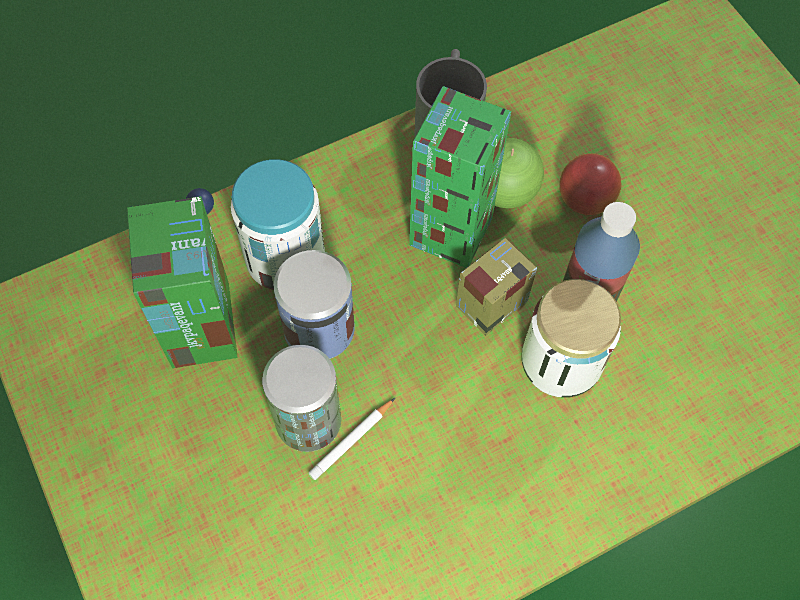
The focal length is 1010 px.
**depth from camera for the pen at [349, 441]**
The camera is separated from the pen at [349, 441] by 0.997 m.

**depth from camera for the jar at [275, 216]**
The camera is separated from the jar at [275, 216] by 0.965 m.

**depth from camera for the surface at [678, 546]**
The camera is separated from the surface at [678, 546] by 1.881 m.

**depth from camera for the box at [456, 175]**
The camera is separated from the box at [456, 175] by 0.944 m.

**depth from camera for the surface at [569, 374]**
The camera is separated from the surface at [569, 374] by 0.967 m.

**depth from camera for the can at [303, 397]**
The camera is separated from the can at [303, 397] by 0.898 m.

